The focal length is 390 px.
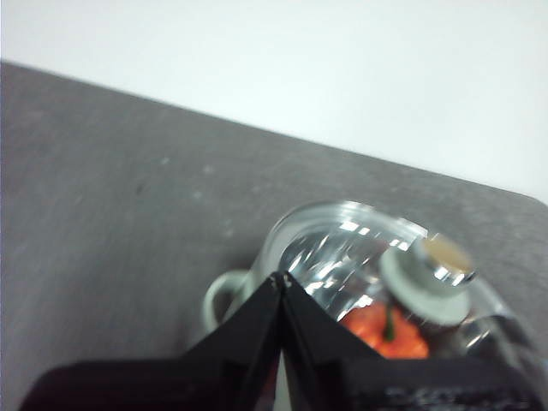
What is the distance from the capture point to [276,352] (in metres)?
0.113

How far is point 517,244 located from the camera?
800 mm

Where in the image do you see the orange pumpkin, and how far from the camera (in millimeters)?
(385, 332), 305 millimeters

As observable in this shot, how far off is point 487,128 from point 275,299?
0.957m

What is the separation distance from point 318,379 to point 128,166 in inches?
21.11

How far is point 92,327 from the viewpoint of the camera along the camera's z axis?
346mm

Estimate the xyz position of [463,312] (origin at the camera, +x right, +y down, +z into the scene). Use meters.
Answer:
(0.127, 0.074, 0.271)

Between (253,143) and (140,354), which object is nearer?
(140,354)

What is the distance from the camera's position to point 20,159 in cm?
48.4

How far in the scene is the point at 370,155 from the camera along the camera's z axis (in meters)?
0.900

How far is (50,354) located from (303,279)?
0.219m

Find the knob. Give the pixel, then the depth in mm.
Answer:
(432,274), 267 mm

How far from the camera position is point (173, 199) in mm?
527

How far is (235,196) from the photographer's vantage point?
583 millimetres

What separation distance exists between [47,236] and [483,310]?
430 mm

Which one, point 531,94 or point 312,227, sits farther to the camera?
point 531,94

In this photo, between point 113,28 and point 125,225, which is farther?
point 113,28

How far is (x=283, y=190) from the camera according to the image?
2.118ft

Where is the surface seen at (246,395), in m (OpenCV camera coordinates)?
(-0.006, 0.036, 0.074)
